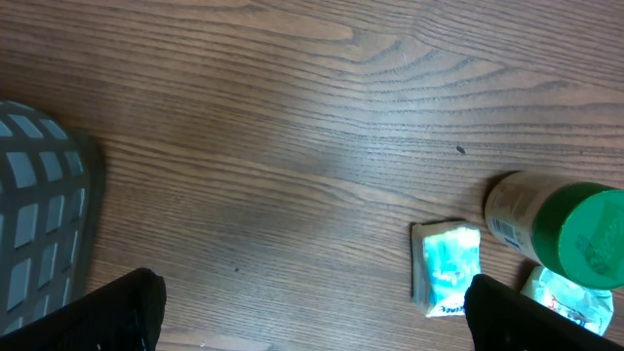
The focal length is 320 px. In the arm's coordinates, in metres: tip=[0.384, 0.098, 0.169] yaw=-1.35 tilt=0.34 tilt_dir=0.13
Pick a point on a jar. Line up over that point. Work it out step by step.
Jar: pixel (553, 214)
Spot straight below the gripper: (304, 191)
Offset right in the picture ≈ 0.159 m
Offset up in the picture ≈ -0.001 m
Picture right, in the arm's axes = (cos(yaw), sin(yaw)) = (cos(-1.35), sin(-1.35)) = (0.219, -0.976)
Picture up, in the arm's axes = (-sin(yaw), cos(yaw)) = (0.976, 0.219)
Move = offset right * picture right + offset up * picture up = 0.159 * (0.219, -0.976) + (-0.001) * (0.976, 0.219) = (0.034, -0.155) m
Goal = tip + move = (0.384, 0.098) + (0.034, -0.155) = (0.418, -0.057) m
Length of the move = sqrt(0.034^2 + (-0.155)^2) = 0.159 m
Lined up before moving (within 0.02 m)? 0.159 >= 0.02, so no
